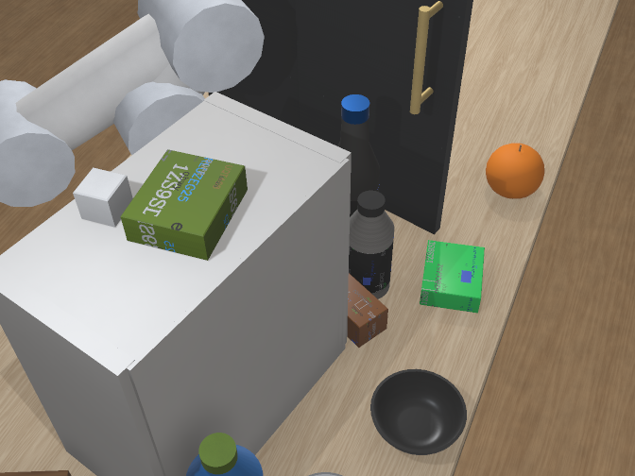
<question>Pixel <427, 286> is further than the block at <103, 196> by how much? [centimetres] No need to be exact. Say it as you would aloud.</question>
<answer>thirty-one centimetres</answer>
<question>In this picture, how far from the camera is the bowl at <418, 412>? [centimetres] No need to be exact. Say it as you would aloud.</question>
<answer>eighty-three centimetres</answer>
<question>Does the box at <185, 204> lie farther from the camera than pixel <507, 157>? Return a boolean.</question>
<answer>false</answer>
<question>For this image, determine the depth of the bottle at <371, 244>. [centimetres] No need to be exact. Say it as you would aloud.</question>
<answer>eighty-six centimetres</answer>
